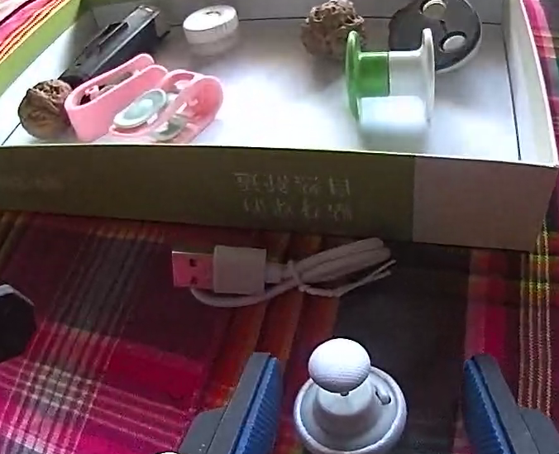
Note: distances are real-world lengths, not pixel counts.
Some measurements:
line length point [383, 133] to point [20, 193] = 14.2 cm.
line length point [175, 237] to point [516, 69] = 14.4 cm.
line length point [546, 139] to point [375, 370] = 7.8 cm.
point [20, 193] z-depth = 18.2 cm.
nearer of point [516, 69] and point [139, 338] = Point [139, 338].
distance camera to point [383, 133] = 18.1 cm.
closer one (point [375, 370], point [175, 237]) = Point [375, 370].
